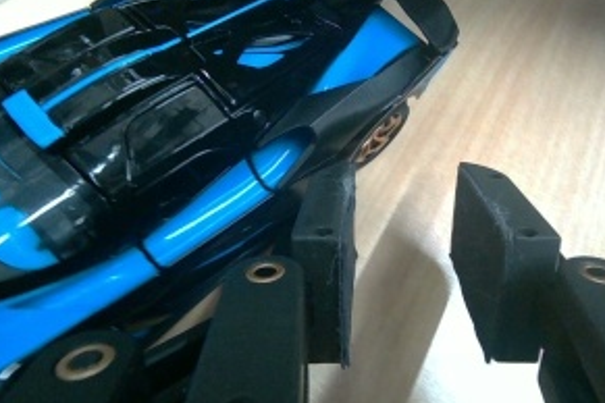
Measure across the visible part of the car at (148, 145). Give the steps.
Real size ≈ 4.8 cm
Endpoints: (79, 12), (210, 262)
Size in pixels = √((210 − 79)² + (262 − 12)²) = 282 px
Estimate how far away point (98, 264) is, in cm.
6.4
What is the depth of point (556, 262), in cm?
7.2
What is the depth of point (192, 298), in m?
0.074
